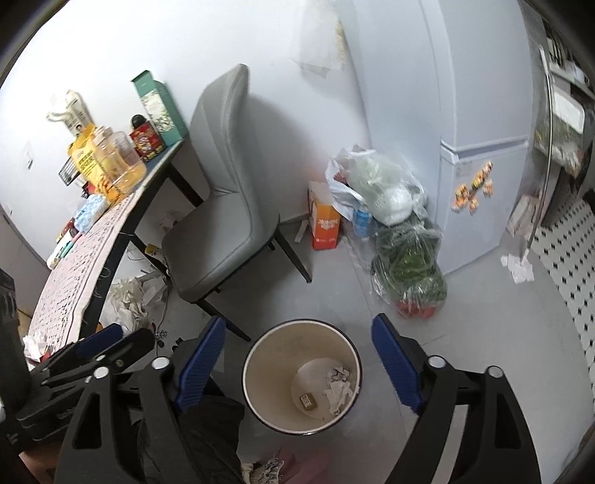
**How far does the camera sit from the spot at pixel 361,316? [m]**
0.865 m.

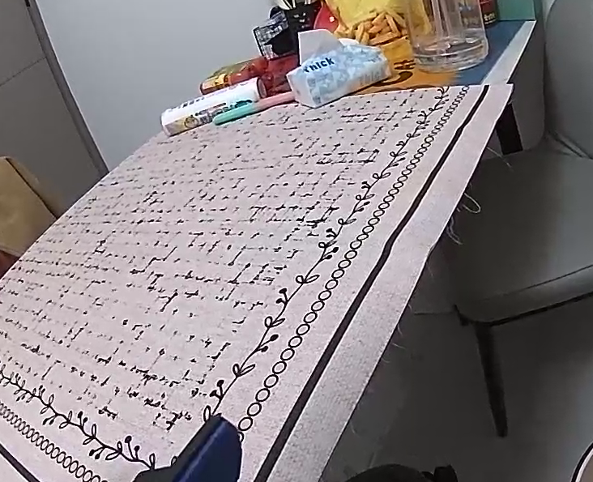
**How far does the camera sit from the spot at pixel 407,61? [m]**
0.813 m.

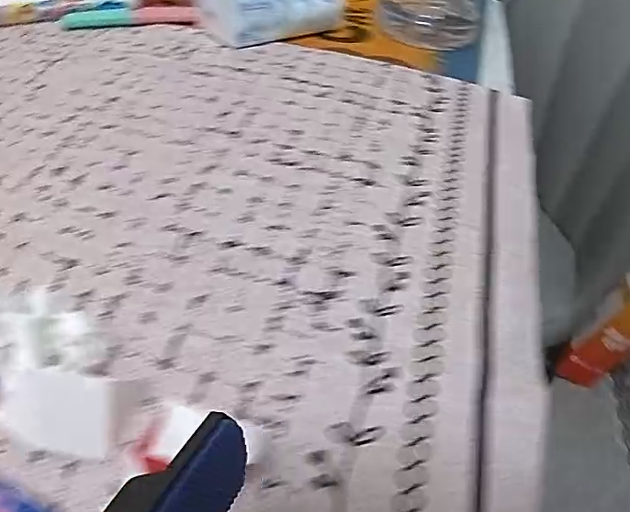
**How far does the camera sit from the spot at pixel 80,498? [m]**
0.202 m.

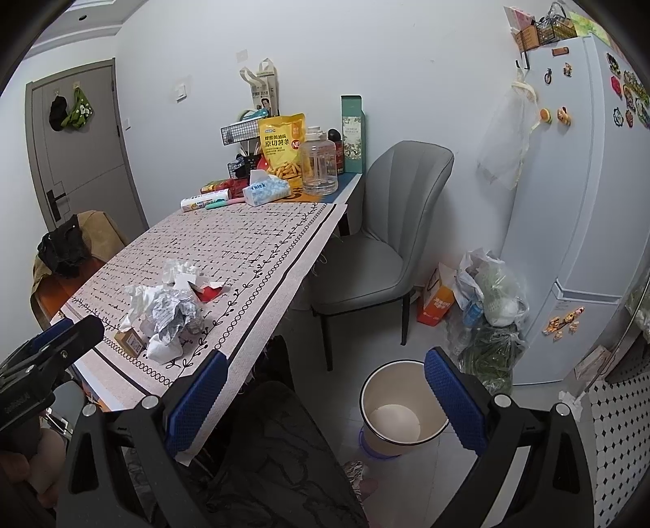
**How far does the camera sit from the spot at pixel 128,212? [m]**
1.581 m.

